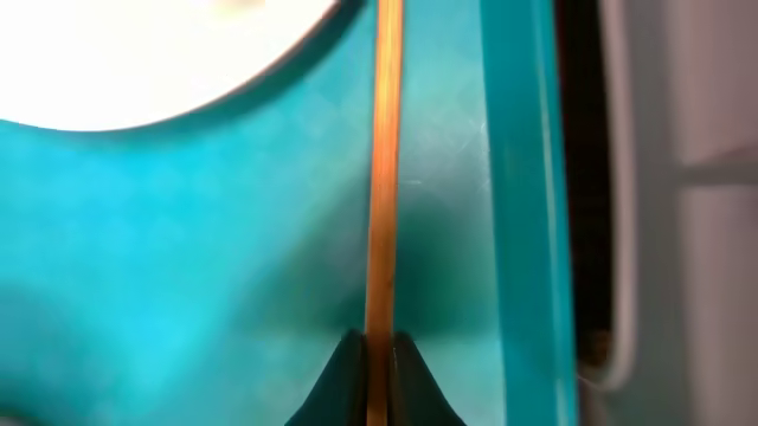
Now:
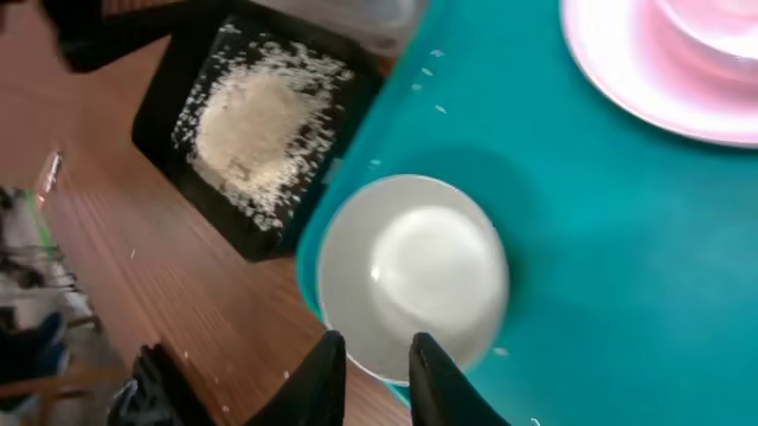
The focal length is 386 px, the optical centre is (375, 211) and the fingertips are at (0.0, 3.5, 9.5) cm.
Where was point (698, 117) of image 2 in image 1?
[127, 86]
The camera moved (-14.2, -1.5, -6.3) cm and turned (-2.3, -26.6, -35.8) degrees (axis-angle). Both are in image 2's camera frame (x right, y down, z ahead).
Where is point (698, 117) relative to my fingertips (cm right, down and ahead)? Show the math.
In image 1: (127, 86)
Lens distortion: small
Corrected for the turn = (127, 86) rotated by (2.3, 26.6, 35.8) degrees = (428, 25)
Parallax in x = 428 − 698 = -270 px
Pixels from centre = 428 − 375 = 53 px
Depth = (focal length × move right − pixels from centre × move ahead) / parallax = (386 × (-14.2) − 53 × (-6.3)) / (-270) = (-5481.2 − (-333.9)) / (-270) = -5147.3 / (-270) = 19.1 cm
Right of the camera ≈ 16.2 cm
Down from the camera ≈ -4.7 cm
Offset = (right, down, depth) − fingertips = (16.2, -4.7, 19.1) − (0.0, 3.5, 9.5) = (16.2, -8.2, 9.6) cm
Between the fingers? no
